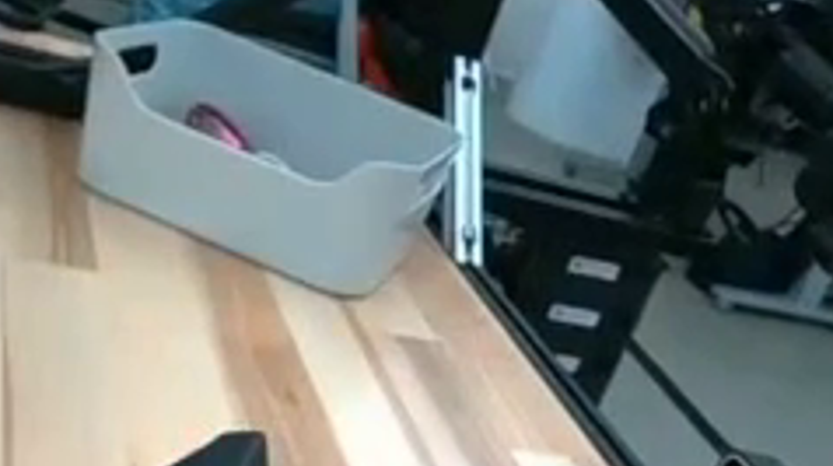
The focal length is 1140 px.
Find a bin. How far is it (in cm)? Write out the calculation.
Position in the image: (278, 190)
Edge pixels: (89, 79), (419, 223)
Size in pixels = sqrt((419 - 89)^2 + (223 - 79)^2) = 360 px
Real size ≈ 18.7 cm
Distance = focal length * real size / size in pixels = 1140 * 18.7 / 360 = 59.2 cm
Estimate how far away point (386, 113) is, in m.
0.678
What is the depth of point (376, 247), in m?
0.594
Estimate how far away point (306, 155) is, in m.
0.695
